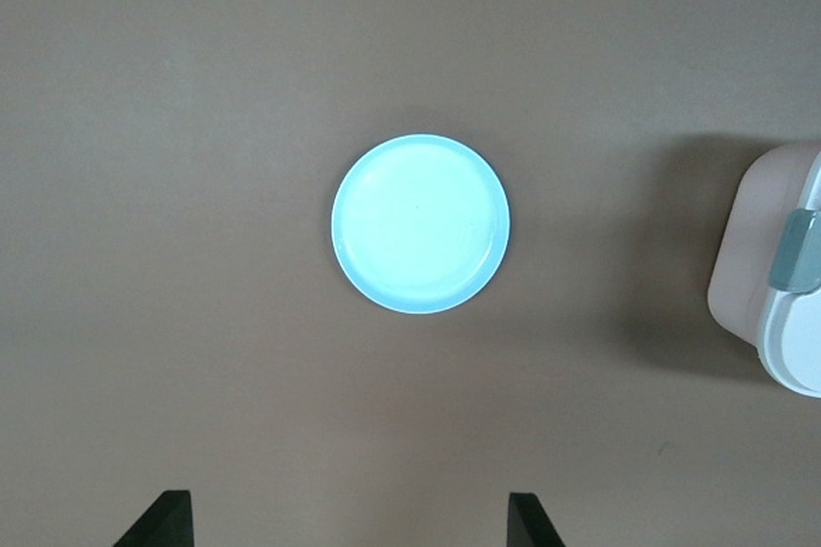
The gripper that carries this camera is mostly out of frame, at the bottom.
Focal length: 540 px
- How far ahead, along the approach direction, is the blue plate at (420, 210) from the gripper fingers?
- Around 0.414 m.
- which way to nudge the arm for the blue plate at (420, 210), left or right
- Right.
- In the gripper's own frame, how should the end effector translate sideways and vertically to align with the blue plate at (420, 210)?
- Right 0.049 m and up 0.143 m.
